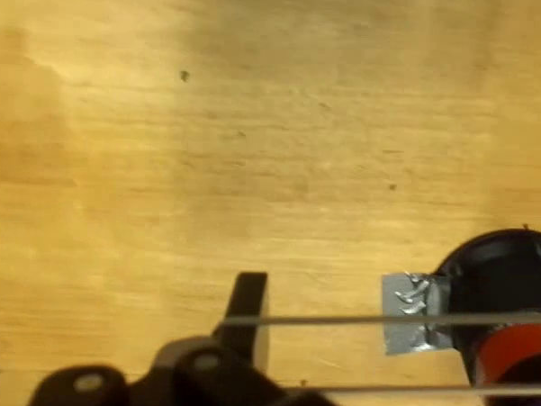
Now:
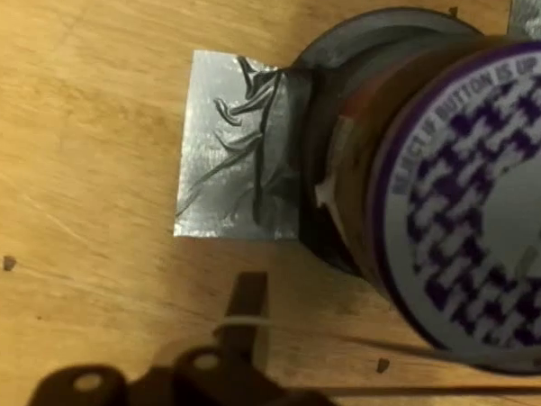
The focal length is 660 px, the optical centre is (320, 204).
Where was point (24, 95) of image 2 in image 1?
[297, 312]
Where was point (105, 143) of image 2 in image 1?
[342, 324]
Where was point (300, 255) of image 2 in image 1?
[454, 352]
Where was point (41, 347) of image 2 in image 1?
out of view
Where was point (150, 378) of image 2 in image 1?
on the gripper
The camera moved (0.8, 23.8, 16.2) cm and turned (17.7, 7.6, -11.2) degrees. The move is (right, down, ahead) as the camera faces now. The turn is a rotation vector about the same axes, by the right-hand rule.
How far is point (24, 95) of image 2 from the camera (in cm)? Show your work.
In image 1: (297, 312)
Lens distortion: small
With the camera's turn undone = (297, 312) rotated by (-17.7, -7.6, 11.2) degrees = (156, 526)
Shift in y = 526 − 95 = 431 px
Pixels from centre = 526 − 204 = 322 px
Depth = (focal length × move down − pixels from centre × move ahead) ÷ shift = (660 × 23.8 − 322 × 16.2) ÷ 431 = (15708 − 5216.4) ÷ 431 = 10491.6 ÷ 431 = 24.3 cm
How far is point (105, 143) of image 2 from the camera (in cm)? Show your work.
In image 1: (342, 324)
Lens distortion: small
With the camera's turn undone = (342, 324) rotated by (-17.7, -7.6, 11.2) degrees = (203, 549)
Shift in y = 549 − 143 = 406 px
Pixels from centre = 549 − 204 = 345 px
Depth = (focal length × move down − pixels from centre × move ahead) ÷ shift = (660 × 23.8 − 345 × 16.2) ÷ 406 = (15708 − 5589) ÷ 406 = 10119 ÷ 406 = 24.9 cm
